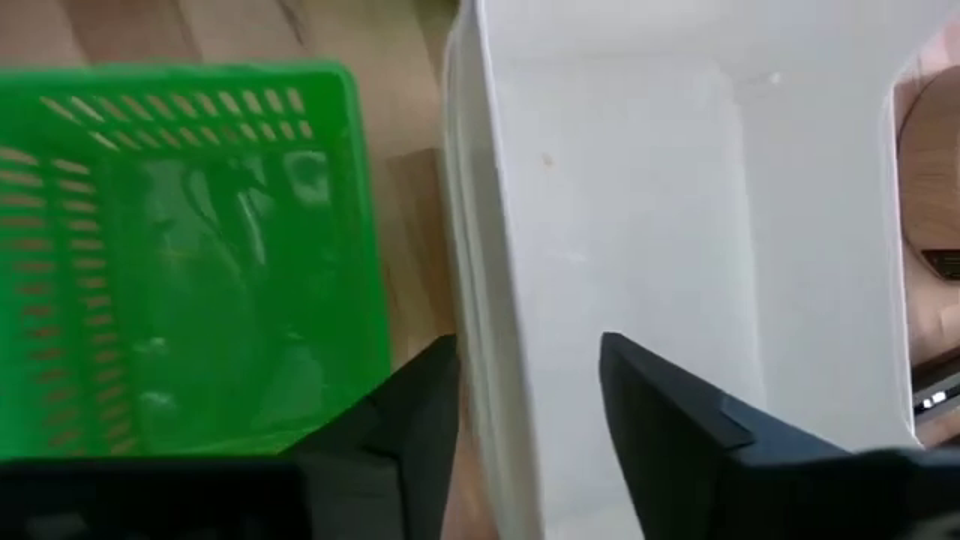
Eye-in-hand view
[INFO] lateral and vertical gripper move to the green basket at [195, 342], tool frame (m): left: 0.131, then down: 0.041
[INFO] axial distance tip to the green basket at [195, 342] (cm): 8.0
